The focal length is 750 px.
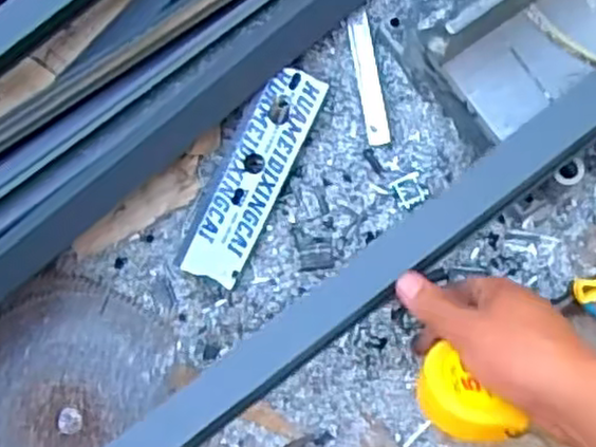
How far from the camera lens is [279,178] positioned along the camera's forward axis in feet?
2.264

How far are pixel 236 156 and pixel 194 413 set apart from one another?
238 mm

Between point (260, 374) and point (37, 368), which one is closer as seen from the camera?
point (260, 374)

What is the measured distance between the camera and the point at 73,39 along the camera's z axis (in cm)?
72.8

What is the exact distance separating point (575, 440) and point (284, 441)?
306 millimetres

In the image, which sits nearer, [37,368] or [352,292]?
[352,292]

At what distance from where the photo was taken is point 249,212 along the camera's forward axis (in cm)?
68.7

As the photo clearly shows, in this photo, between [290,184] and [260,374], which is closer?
[260,374]

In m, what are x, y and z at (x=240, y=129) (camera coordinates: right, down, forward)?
(-0.054, -0.087, 0.694)

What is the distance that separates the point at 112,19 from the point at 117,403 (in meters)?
0.367

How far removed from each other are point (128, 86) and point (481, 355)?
0.401m

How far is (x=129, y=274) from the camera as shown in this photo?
70.8cm

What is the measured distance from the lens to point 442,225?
572 millimetres

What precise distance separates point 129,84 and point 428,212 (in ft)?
0.981

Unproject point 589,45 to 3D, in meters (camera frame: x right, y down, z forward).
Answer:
(0.240, -0.146, 0.616)

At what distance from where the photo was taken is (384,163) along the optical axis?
69.6 cm

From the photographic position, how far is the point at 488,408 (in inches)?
18.60

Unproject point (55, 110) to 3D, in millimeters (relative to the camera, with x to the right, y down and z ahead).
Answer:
(-218, -101, 670)

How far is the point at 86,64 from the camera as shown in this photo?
2.293 feet

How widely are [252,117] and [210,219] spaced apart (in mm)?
100

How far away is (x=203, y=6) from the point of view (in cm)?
70.6
